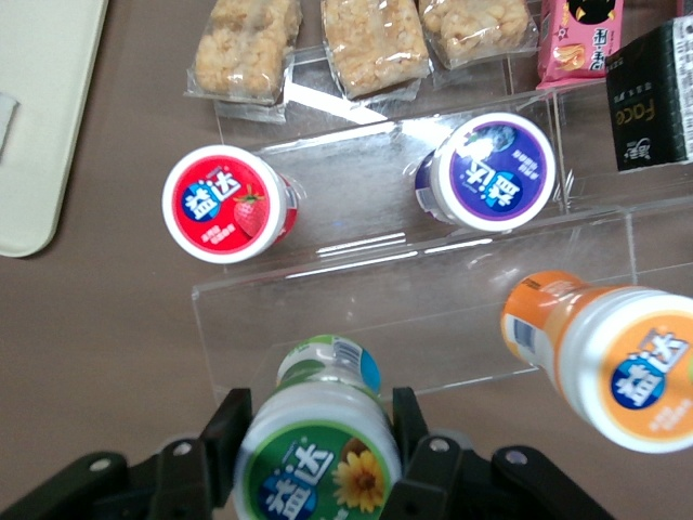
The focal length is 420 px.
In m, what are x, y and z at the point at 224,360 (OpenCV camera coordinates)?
(-0.067, 0.052, 0.219)

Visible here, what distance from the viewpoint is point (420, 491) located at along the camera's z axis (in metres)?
0.08

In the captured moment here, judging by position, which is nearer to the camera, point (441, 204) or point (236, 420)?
point (236, 420)

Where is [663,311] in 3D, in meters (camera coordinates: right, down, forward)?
(0.102, 0.017, 0.135)

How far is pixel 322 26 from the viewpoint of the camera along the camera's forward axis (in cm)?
33.9

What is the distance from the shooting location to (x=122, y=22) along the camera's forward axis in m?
0.35

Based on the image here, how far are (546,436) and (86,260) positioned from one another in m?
0.44

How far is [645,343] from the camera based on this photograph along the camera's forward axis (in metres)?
0.14

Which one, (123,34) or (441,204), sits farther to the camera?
(123,34)

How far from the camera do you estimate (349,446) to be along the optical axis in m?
0.13

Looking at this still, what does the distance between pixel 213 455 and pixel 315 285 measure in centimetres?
11.4

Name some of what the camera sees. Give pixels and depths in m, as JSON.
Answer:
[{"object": "green gum", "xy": [316, 460], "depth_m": 0.126}]

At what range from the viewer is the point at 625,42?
13.80 inches

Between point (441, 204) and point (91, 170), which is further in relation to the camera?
point (91, 170)

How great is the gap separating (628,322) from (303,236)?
26.2 cm

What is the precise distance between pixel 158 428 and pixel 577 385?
1.189ft

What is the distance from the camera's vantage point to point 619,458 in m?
0.38

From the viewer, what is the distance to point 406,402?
5.22 inches
